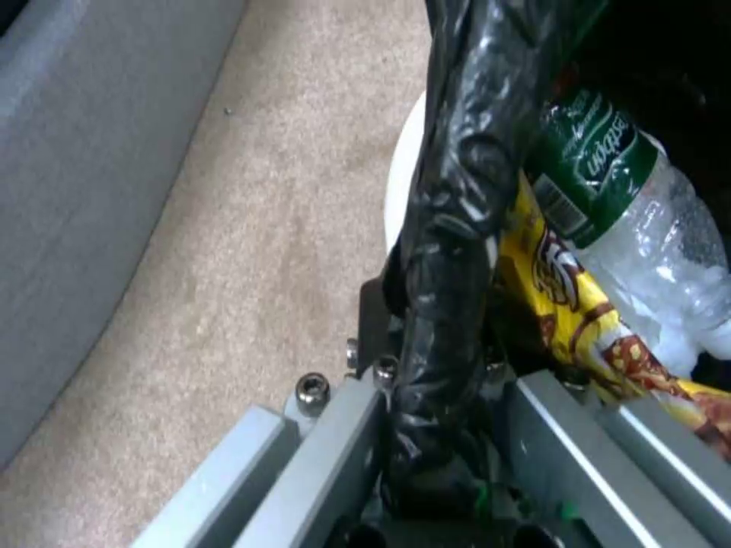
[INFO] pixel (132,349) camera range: 40.7 cm
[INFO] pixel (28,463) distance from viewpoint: 37.7 cm
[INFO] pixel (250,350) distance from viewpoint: 39.1 cm
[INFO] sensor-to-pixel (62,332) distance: 37.2 cm
